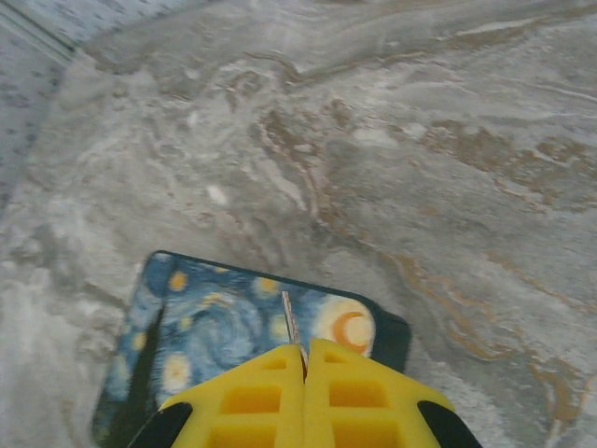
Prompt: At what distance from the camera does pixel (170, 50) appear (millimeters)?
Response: 473 millimeters

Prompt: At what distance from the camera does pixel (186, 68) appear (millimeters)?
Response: 442 millimeters

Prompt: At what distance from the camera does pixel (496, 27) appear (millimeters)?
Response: 263 millimeters

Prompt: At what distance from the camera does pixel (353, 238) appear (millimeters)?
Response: 267 millimeters

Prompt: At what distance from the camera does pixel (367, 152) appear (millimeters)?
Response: 284 millimeters

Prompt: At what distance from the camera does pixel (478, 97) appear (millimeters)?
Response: 254 millimeters

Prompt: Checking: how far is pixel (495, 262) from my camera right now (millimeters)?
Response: 217 millimeters

